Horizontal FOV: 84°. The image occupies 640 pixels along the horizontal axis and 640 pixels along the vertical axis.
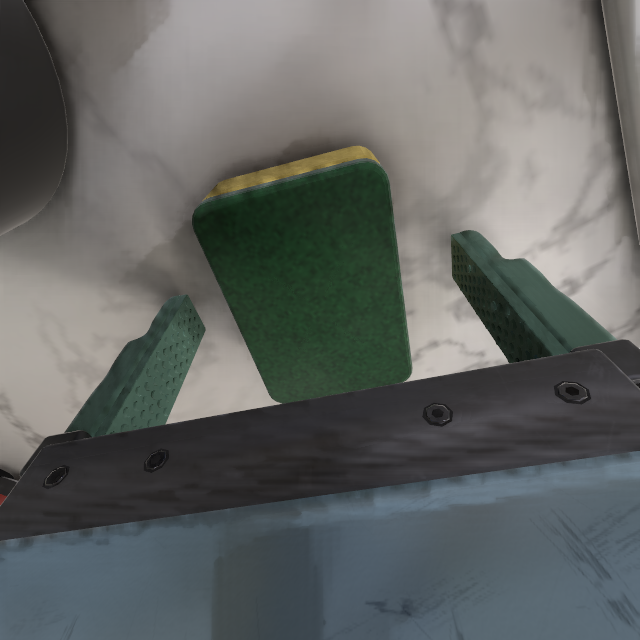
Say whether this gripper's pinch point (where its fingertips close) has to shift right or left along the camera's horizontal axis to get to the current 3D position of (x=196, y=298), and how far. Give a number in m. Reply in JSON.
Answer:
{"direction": "left", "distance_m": 0.057}

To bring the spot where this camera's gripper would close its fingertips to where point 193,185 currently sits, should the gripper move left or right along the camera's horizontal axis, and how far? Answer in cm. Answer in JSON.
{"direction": "left", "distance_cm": 4.9}

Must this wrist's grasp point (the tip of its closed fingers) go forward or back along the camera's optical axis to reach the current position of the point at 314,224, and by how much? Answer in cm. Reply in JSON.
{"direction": "back", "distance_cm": 3.7}

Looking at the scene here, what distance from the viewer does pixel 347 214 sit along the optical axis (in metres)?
0.113

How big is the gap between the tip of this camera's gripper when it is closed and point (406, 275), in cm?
4.2

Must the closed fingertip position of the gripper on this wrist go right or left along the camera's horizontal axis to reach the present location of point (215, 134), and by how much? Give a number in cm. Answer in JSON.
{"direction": "left", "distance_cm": 3.7}

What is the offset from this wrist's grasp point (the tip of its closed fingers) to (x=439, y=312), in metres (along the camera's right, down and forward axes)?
(0.059, 0.011, 0.022)

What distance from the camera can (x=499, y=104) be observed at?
4.90 inches

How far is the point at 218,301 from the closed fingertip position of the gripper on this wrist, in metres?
0.051

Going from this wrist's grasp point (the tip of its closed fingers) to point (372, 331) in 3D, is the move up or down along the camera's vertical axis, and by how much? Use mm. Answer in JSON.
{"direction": "down", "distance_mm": 19}

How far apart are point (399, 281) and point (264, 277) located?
0.048m

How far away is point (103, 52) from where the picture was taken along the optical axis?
0.114 metres

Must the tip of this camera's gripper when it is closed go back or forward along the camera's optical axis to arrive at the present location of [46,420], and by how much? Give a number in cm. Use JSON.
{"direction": "forward", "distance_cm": 6.2}

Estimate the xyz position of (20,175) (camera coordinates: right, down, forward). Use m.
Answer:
(-0.090, -0.044, 0.107)

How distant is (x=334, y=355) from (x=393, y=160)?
79 millimetres

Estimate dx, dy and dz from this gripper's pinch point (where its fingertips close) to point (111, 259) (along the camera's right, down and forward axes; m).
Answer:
(-0.090, -0.012, 0.003)

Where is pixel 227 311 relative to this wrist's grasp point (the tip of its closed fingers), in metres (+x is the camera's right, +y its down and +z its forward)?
(-0.044, 0.011, 0.020)

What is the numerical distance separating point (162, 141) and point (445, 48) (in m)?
0.102

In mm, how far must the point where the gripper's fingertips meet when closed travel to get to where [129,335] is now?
102

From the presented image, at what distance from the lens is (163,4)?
108 mm
